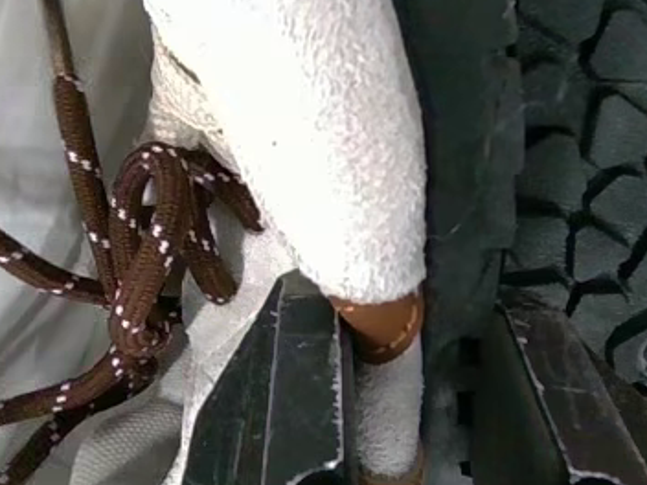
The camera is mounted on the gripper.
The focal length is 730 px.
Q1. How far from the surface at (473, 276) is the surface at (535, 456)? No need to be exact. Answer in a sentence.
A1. The straight-line distance between the surface at (535, 456) and the surface at (473, 276) is 2 centimeters.

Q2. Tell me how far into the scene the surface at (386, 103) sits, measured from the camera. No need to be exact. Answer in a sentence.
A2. The distance from the camera to the surface at (386, 103) is 7 centimeters.

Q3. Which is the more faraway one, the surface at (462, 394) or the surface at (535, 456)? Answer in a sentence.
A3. Of the two, the surface at (462, 394) and the surface at (535, 456), the farther is the surface at (462, 394).

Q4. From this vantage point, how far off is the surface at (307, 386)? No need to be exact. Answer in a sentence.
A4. The distance between the lens and the surface at (307, 386) is 7 centimeters.

